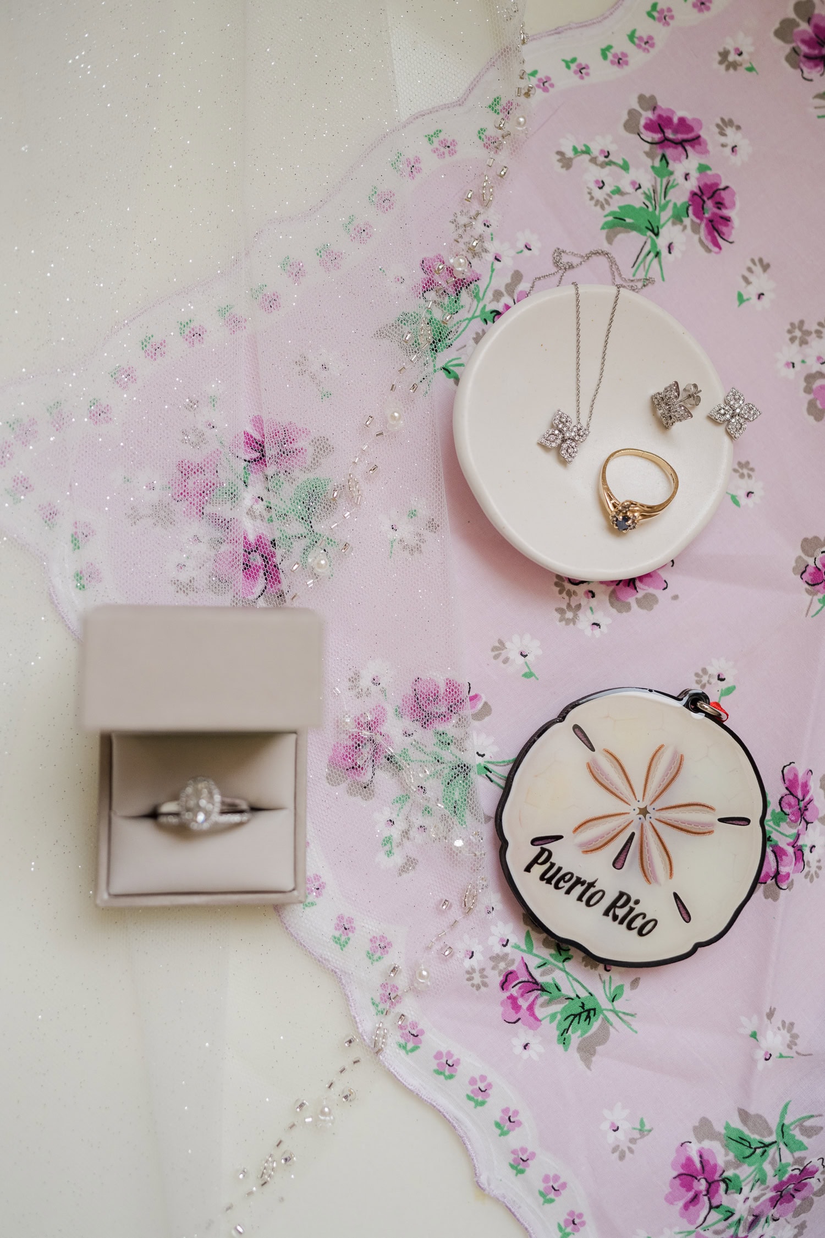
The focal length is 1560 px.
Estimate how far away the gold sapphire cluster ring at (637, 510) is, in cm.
38.6
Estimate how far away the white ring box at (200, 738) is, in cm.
35.0
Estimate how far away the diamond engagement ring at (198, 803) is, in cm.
34.0
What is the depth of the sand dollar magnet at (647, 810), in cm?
38.8
